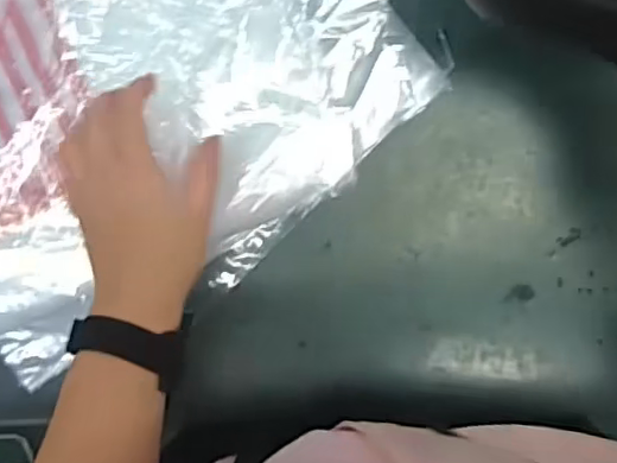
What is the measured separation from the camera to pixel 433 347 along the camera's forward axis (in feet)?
1.71

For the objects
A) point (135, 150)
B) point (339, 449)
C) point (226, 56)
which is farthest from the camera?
point (226, 56)

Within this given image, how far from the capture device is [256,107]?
50.1 centimetres

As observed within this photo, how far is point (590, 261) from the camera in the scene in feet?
1.71

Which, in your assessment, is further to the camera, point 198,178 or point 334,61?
point 334,61

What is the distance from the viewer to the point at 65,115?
498 mm

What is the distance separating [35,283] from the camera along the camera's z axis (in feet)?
1.67

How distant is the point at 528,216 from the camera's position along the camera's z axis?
1.697ft

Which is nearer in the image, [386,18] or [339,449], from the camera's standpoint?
[339,449]

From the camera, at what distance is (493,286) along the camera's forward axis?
1.714 ft

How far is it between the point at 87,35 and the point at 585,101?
35.3cm

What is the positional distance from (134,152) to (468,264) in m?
0.25

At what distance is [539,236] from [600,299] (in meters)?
0.06

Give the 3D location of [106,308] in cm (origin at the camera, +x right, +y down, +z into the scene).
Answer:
(-12.5, 4.7, 41.4)

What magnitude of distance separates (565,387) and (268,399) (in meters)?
0.21

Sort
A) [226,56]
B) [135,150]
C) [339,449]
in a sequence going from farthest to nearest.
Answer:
1. [226,56]
2. [135,150]
3. [339,449]

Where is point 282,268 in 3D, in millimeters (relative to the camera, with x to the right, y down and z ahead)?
(-21, 28, 517)

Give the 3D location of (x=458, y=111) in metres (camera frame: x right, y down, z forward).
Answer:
(0.102, -0.085, 0.507)

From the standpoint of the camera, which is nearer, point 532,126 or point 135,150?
point 135,150

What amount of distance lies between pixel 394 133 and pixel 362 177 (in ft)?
0.12

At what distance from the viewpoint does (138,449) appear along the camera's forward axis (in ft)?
1.24

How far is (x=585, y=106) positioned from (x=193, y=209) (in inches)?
11.00

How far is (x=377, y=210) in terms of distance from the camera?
512 millimetres
